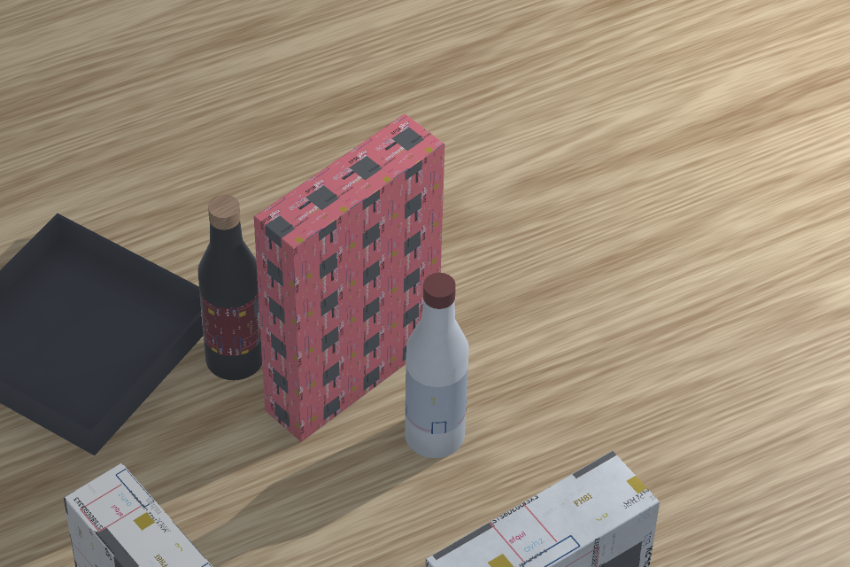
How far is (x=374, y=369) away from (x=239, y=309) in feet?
0.513

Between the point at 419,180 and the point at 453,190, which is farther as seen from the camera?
the point at 453,190

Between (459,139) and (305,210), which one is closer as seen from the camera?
(305,210)

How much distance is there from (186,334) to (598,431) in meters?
0.429

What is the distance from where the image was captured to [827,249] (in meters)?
2.551

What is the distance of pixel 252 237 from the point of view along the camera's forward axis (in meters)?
2.549

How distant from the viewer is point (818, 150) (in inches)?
104.15

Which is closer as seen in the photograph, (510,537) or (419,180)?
(510,537)

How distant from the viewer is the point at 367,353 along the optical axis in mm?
2366

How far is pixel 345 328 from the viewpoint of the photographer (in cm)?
230.6

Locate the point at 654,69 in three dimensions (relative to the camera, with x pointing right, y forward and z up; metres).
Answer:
(0.262, 2.723, 0.244)

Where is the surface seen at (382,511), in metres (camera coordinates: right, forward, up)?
(-0.041, 2.323, -0.222)

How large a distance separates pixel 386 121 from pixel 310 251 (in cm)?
51.5

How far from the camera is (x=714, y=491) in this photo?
2.345 meters

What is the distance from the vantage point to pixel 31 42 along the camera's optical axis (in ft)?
8.972

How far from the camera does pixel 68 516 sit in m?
2.106

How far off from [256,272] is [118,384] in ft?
0.664
